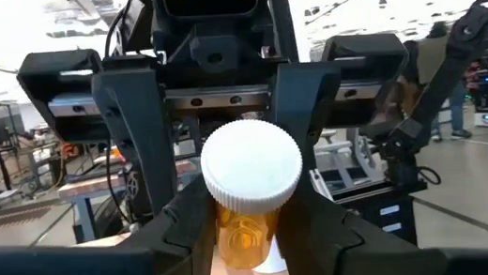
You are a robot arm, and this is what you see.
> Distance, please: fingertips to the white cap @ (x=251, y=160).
3.5 centimetres
